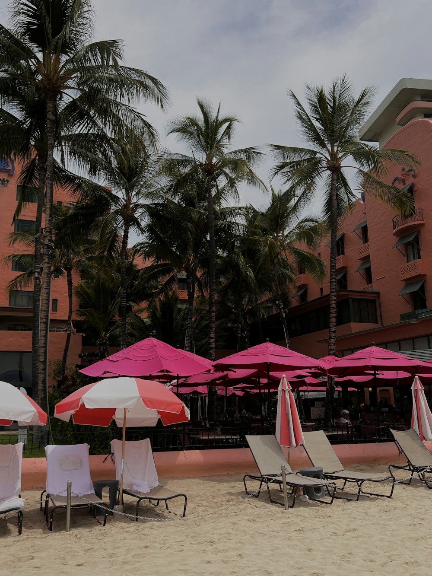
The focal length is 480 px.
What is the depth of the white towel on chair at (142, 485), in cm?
791.8
